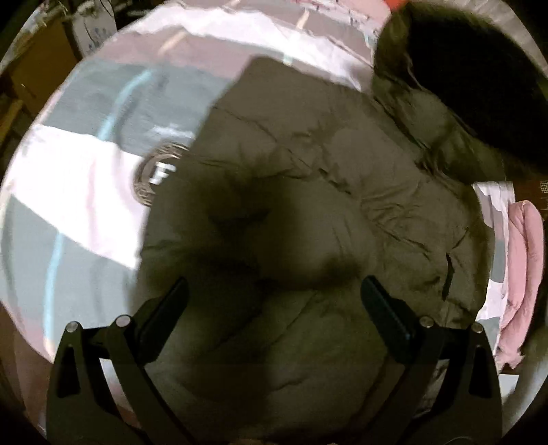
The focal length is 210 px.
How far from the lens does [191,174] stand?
18.4 centimetres

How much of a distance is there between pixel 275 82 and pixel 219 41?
174 mm

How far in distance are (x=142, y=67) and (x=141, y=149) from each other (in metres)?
0.175

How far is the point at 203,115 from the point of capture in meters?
0.231

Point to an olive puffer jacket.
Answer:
[308,212]

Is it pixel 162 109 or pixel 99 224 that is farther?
pixel 162 109

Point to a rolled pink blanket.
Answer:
(524,274)

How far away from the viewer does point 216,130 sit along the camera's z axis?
204mm

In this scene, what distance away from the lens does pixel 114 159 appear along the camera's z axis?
19.3 centimetres

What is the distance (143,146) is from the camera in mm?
206

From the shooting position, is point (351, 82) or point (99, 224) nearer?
point (99, 224)

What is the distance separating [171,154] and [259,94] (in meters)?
0.129

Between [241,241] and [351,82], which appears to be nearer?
[241,241]

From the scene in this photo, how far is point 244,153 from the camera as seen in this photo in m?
0.203

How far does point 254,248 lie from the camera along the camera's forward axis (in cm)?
18.3

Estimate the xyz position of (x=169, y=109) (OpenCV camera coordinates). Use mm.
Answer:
(-135, -141, 222)

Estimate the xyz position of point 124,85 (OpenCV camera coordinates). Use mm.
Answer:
(-231, -204, 212)

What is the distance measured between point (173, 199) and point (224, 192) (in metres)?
0.049

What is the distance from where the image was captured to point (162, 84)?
22.7cm
